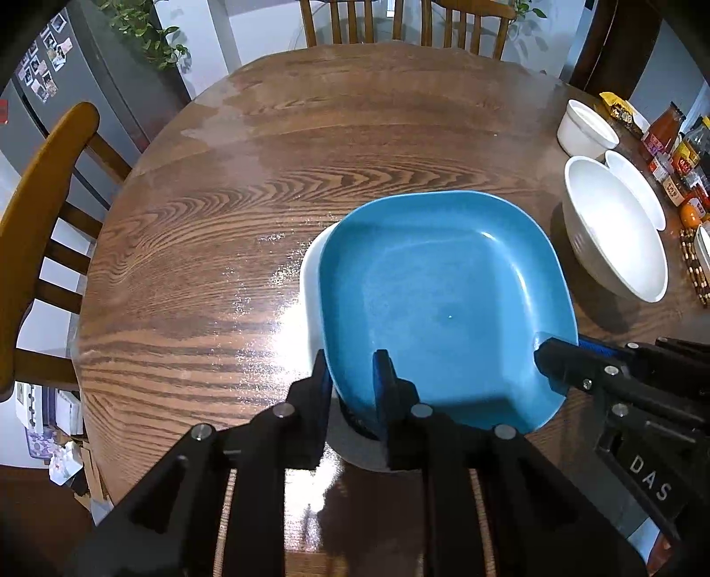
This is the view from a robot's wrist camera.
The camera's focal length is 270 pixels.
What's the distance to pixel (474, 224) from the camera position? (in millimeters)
148 mm

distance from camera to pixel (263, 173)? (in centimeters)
22.0 cm

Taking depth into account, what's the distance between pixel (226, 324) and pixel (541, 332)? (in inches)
7.7 in

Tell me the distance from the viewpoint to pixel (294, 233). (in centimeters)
19.4 cm

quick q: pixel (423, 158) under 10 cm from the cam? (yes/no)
No

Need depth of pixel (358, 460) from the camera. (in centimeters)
11.3 cm

